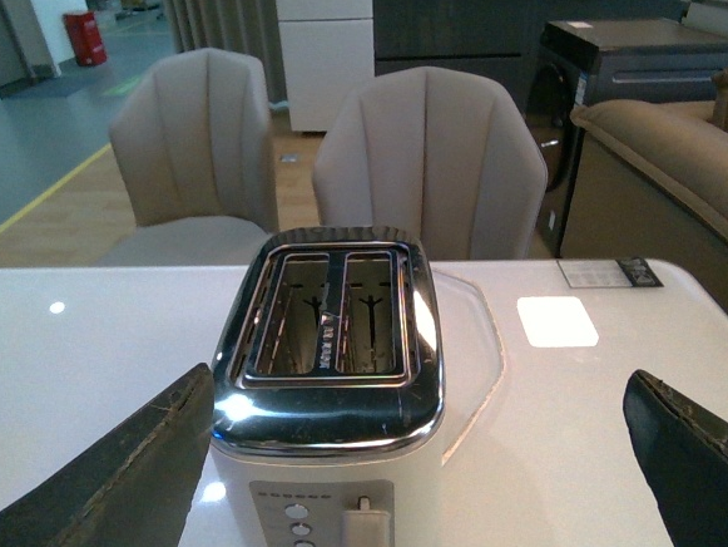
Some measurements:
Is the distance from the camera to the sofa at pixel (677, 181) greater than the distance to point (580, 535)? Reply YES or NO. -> YES
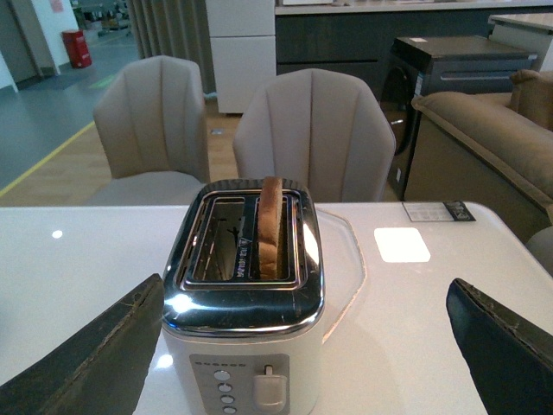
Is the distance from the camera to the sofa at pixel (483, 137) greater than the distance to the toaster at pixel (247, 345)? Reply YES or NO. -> YES
